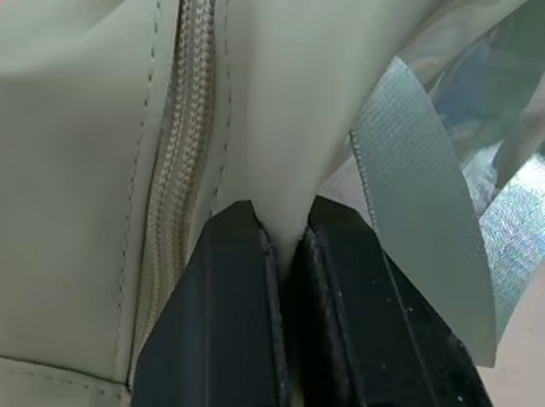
<question>between the surface at (347, 77) and the surface at (85, 133) which is further from camera</question>
<answer>surface at (85, 133)</answer>
<question>Depth of the surface at (452, 359) from the viewer in m? Leave out the unit.</question>
<answer>0.066</answer>
<question>Tell me whether the surface at (353, 113) is closer to the camera than the surface at (56, 102). (Y/N)</question>
<answer>Y</answer>
